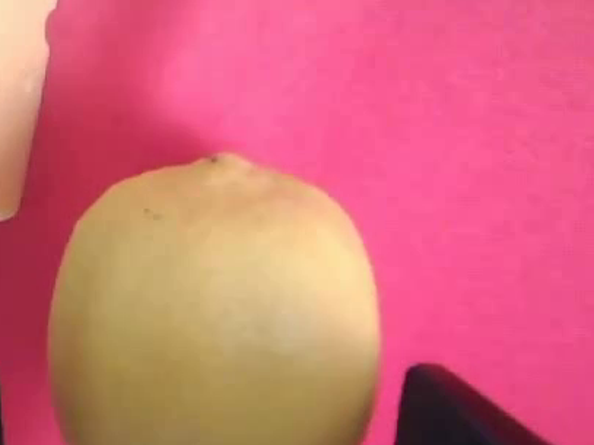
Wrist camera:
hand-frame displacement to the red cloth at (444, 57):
Right by 4.8cm, up by 5.2cm, forward by 3.7cm.
